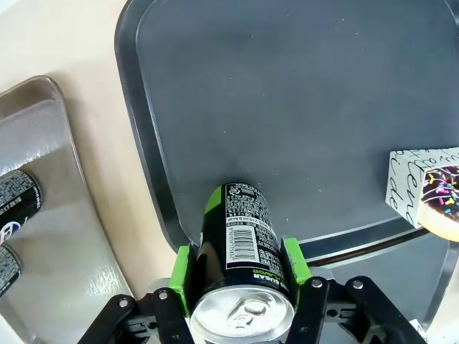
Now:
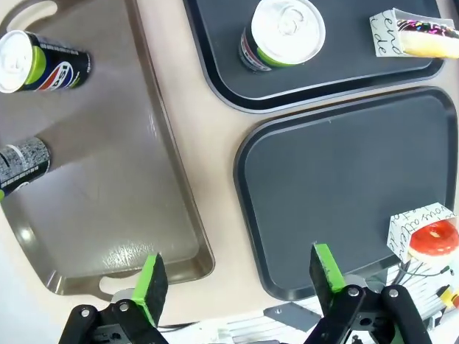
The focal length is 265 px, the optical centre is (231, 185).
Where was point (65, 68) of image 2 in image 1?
[7, 228]
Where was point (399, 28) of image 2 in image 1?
[419, 198]
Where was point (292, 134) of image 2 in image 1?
hidden
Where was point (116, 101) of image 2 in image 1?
[72, 235]
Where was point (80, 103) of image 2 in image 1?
[38, 227]
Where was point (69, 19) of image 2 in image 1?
[13, 129]
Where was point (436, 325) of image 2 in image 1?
out of view
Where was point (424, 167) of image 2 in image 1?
[407, 296]
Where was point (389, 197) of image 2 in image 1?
hidden
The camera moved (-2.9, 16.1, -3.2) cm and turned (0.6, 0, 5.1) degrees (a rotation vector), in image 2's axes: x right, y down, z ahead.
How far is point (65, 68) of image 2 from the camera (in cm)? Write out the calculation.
In image 1: (7, 228)
Lens distortion: too large to triangulate
Depth by eye ≈ 19.4 cm
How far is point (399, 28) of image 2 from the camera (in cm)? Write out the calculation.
In image 1: (419, 198)
Lens distortion: too large to triangulate
Depth by eye ≈ 20.2 cm
